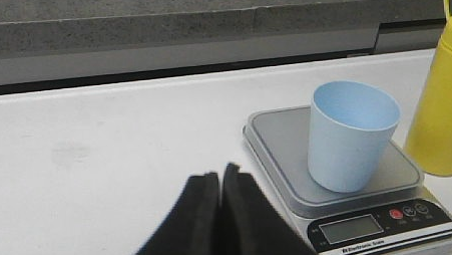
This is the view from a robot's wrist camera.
From the camera, how far is the cup?
Answer: 0.465 m
What does the cup measure across?
Answer: 0.065 m
What would a ruler say the cup is, lengthwise?
Answer: 0.102 m
